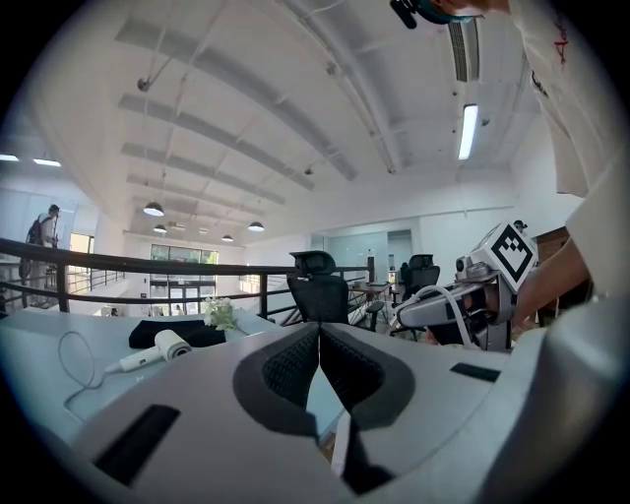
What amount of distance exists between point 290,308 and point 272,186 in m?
4.38

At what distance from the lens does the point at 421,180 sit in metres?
2.98

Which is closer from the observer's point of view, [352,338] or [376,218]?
[352,338]

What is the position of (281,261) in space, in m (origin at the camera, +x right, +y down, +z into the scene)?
(-1.406, 0.477, 5.537)

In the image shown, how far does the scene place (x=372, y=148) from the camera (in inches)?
113.00

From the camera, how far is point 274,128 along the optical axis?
98.54 inches

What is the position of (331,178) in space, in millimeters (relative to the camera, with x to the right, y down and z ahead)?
(413, -2189, 4350)

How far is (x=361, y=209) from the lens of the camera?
387.8cm

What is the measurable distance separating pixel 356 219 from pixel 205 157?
14.611 ft

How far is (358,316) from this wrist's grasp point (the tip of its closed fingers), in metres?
2.92

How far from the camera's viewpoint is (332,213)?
4421 mm

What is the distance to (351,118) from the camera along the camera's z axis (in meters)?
2.17

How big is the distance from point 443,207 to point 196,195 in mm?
7216

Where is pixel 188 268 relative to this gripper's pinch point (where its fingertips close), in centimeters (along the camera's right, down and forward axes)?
(-80.2, 6.6, 62.7)

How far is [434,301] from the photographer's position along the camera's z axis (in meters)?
0.13

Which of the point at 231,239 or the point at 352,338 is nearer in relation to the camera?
the point at 352,338

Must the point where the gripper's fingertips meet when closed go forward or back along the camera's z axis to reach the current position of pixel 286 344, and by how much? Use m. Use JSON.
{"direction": "back", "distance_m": 0.038}

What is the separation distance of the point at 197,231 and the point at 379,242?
708.3 centimetres

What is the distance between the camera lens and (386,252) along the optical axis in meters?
4.79

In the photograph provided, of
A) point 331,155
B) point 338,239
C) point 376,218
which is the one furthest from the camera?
point 338,239

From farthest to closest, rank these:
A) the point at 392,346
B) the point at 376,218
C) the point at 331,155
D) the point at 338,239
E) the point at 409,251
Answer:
the point at 338,239 → the point at 409,251 → the point at 376,218 → the point at 331,155 → the point at 392,346

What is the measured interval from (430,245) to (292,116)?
3.86m

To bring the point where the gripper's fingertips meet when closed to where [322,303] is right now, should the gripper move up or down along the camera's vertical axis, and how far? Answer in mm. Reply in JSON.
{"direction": "down", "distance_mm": 296}

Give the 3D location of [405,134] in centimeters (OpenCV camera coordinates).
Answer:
(173.7, -229.0, 226.8)

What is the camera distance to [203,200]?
14.260 feet

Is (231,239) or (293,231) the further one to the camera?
(231,239)

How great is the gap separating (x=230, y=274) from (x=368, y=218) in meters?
3.54
